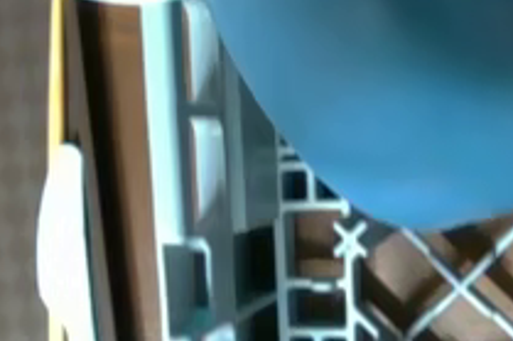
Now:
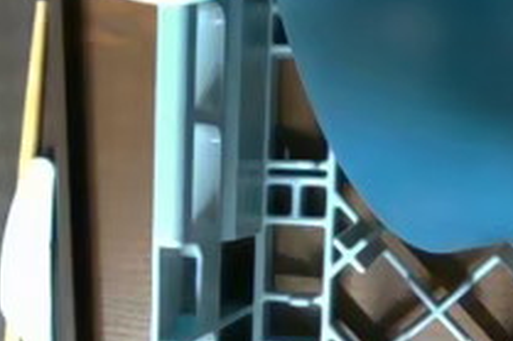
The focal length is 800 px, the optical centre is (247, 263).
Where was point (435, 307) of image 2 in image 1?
[458, 283]
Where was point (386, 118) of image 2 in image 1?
[326, 104]
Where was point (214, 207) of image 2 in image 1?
[222, 199]
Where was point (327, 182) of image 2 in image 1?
hidden
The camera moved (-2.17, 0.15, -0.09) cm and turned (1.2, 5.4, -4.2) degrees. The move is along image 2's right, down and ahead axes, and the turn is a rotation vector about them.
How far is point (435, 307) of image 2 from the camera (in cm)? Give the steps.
Match in image 1: (458, 283)
Lens distortion: small
Corrected for the turn = (458, 283) rotated by (-1.2, -5.4, 4.2) degrees = (377, 312)
Parallax in x = 377 - 435 = -58 px
Pixels from centre = 377 - 247 = 130 px
Depth = (focal length · move right - pixels from centre · move ahead) / parallax = (800 · (-2.17) - 130 · (-0.09)) / (-58) = (-1736 - (-11.7)) / (-58) = -1724.3 / (-58) = 29.7 cm
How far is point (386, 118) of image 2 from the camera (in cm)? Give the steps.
Match in image 1: (326, 104)
Lens distortion: small
Corrected for the turn = (326, 104) rotated by (-1.2, -5.4, 4.2) degrees = (261, 126)
Parallax in x = 261 - 386 = -125 px
Pixels from centre = 261 - 247 = 14 px
Depth = (focal length · move right - pixels from centre · move ahead) / parallax = (800 · (-2.17) - 14 · (-0.09)) / (-125) = (-1736 - (-1.26)) / (-125) = -1734.74 / (-125) = 13.9 cm
